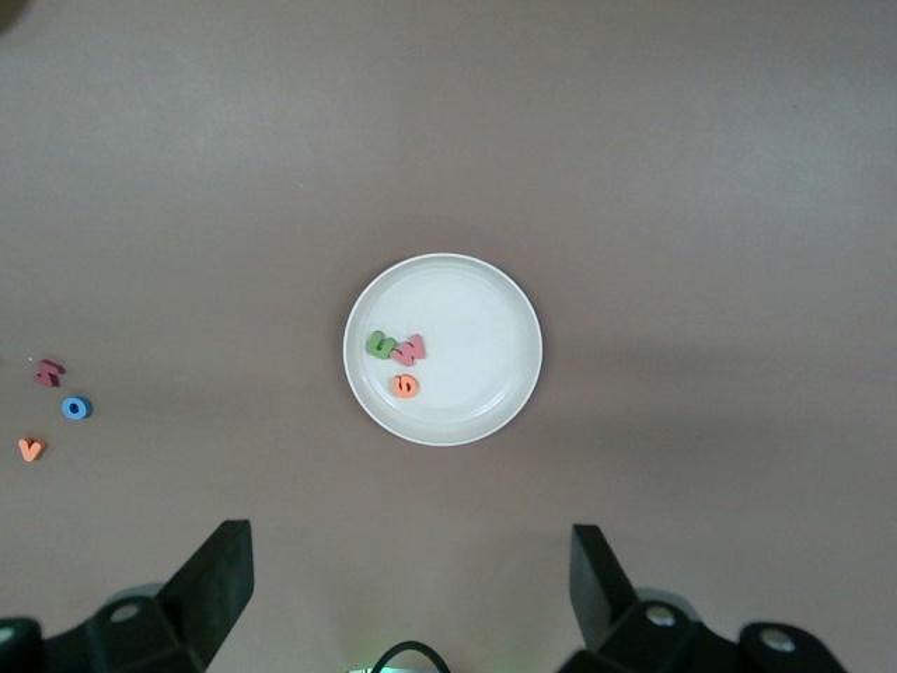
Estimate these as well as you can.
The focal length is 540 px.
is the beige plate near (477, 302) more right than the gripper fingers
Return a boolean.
true
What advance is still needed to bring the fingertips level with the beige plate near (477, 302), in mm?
Estimated 395 mm.
